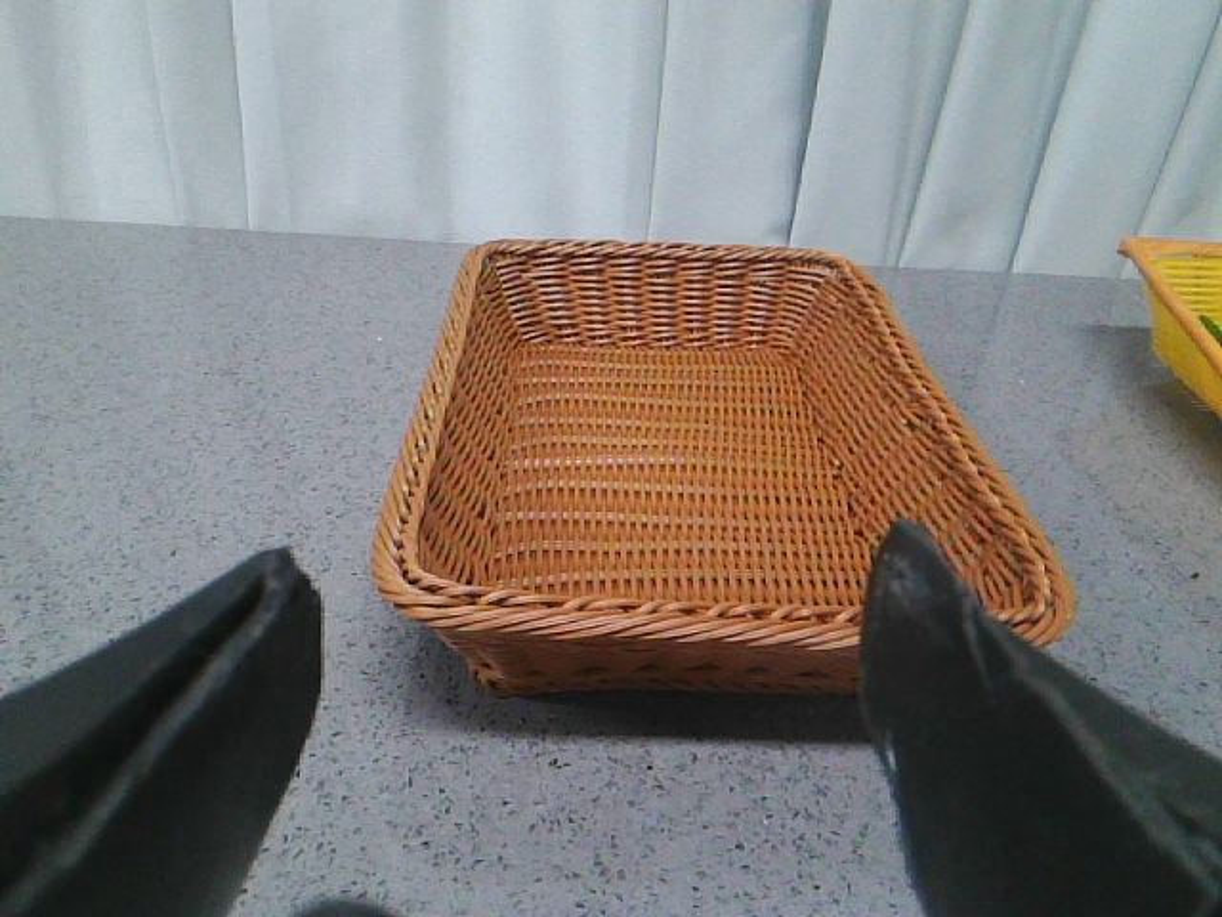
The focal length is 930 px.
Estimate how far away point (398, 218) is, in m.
0.75
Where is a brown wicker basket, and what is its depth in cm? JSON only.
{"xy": [669, 444], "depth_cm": 49.2}
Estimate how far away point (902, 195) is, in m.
0.74
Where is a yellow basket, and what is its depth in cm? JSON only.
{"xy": [1180, 268], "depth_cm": 62.3}
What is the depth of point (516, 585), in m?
0.39
